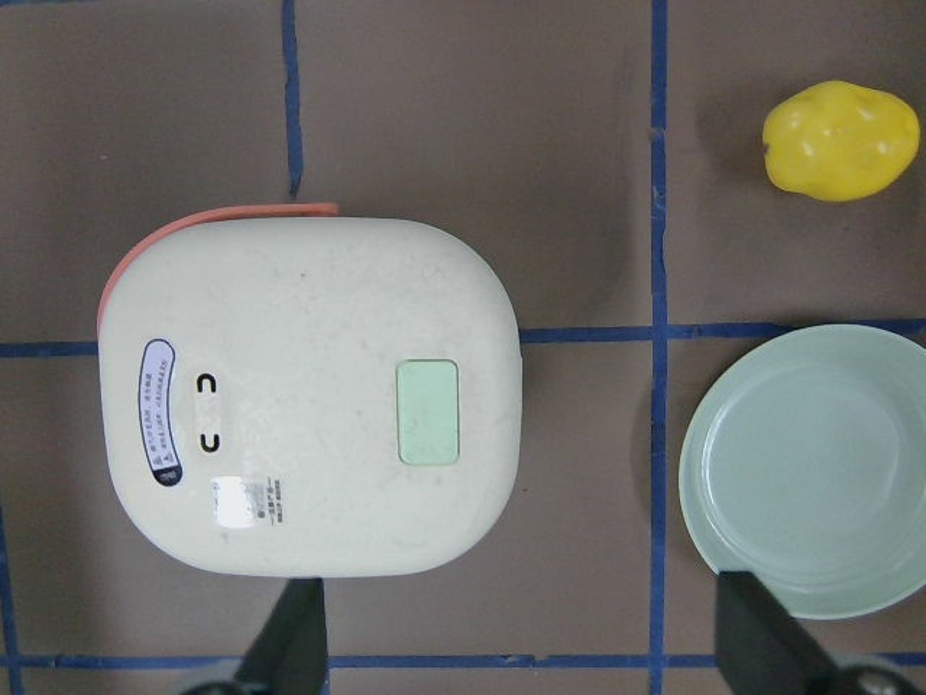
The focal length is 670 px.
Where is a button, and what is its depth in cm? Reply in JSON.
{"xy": [426, 382], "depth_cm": 27.8}
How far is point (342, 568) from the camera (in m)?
0.294
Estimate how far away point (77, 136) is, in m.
0.457
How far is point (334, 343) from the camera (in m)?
0.276
